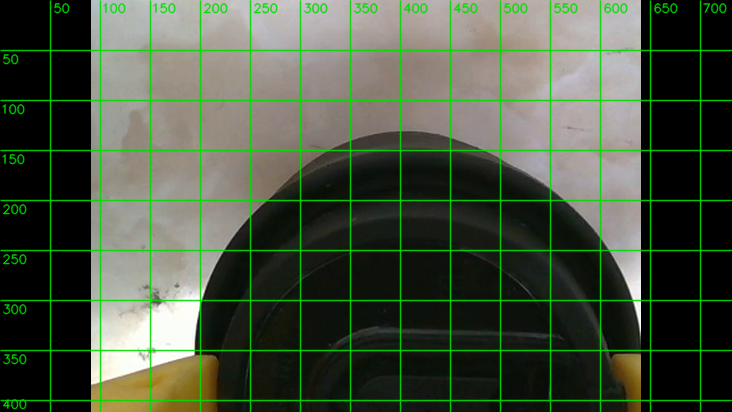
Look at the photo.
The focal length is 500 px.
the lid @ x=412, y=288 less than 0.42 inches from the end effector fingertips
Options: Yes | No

No

